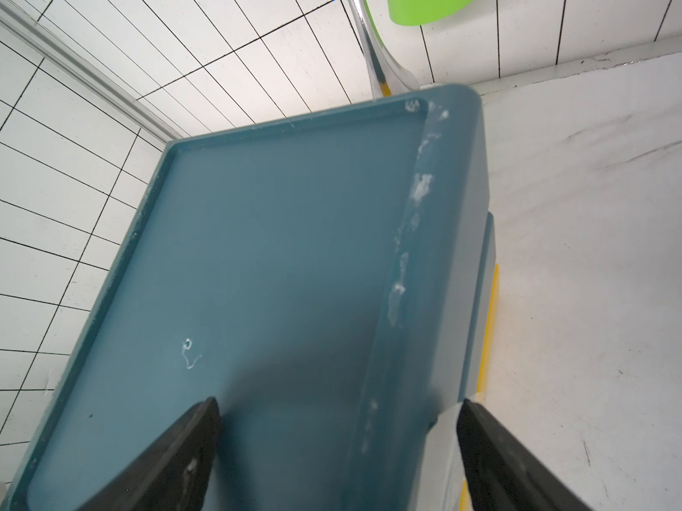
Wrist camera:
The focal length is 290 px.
Input: Report the depth value at the spot at column 562, row 76. Answer in centimeters. Format: JSON
Output: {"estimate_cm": 31.6}
Input: Checking: how far is the spot at column 174, row 347 from my camera right now (centimeters)? Format: JSON
Output: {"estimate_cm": 12.2}
Input: What's the camera depth reading for the spot at column 176, row 220 (centimeters)? Format: JSON
Output: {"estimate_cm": 15.3}
Input: camera to the spot at column 54, row 491 distance pls
Answer in centimeters. Format: JSON
Output: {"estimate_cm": 12.6}
Input: Can you estimate how far the spot at column 539, row 151 is from the spot at column 176, row 220 (centimeters)? Format: JSON
Output: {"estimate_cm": 33.9}
Input: Which object has the greater depth, the spot at column 539, row 151 or the spot at column 625, row 351? Format: JSON
Output: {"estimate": "spot at column 539, row 151"}
